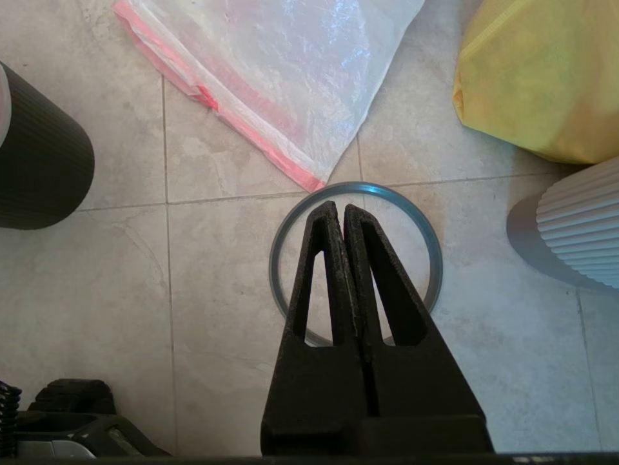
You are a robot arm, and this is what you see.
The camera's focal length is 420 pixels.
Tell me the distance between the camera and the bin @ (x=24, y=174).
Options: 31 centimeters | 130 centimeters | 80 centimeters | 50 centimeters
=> 50 centimeters
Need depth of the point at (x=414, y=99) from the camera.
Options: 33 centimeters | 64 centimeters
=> 64 centimeters
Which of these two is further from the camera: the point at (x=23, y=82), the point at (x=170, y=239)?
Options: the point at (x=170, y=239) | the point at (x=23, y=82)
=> the point at (x=170, y=239)
